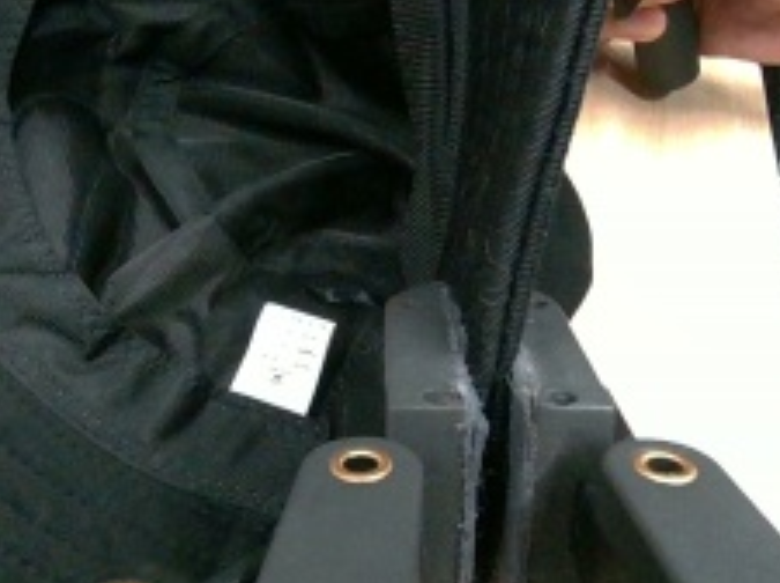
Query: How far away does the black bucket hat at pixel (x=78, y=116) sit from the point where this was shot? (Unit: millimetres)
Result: around 241 mm
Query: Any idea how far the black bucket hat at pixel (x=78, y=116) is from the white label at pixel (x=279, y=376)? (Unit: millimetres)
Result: around 111 mm
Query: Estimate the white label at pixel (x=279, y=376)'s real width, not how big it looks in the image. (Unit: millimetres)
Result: around 21 mm
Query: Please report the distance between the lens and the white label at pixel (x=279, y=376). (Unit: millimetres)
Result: around 210 mm
